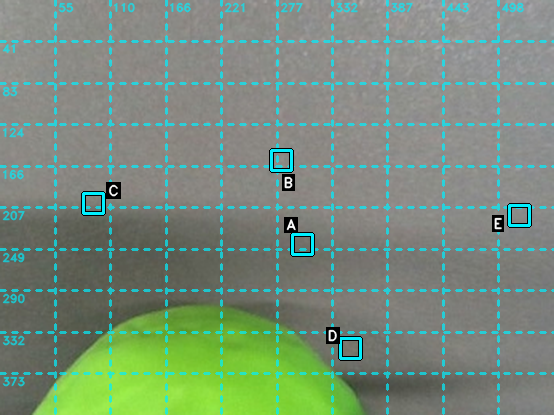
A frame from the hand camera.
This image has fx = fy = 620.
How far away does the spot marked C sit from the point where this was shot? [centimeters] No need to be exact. 16 centimeters
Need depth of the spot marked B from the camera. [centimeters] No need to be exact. 16 centimeters
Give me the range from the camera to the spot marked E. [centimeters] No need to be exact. 16 centimeters
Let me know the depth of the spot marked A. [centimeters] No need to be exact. 16 centimeters
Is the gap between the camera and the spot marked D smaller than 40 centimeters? yes
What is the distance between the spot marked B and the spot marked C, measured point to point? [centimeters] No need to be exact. 5 centimeters
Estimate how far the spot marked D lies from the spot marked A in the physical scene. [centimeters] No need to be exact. 3 centimeters
